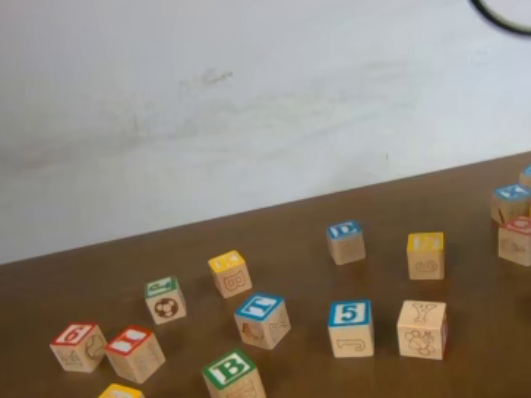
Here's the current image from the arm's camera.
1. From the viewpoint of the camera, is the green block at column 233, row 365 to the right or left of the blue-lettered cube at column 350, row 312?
Left.
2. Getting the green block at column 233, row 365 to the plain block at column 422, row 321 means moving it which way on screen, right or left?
Right.
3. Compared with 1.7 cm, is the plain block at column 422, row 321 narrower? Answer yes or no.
No.
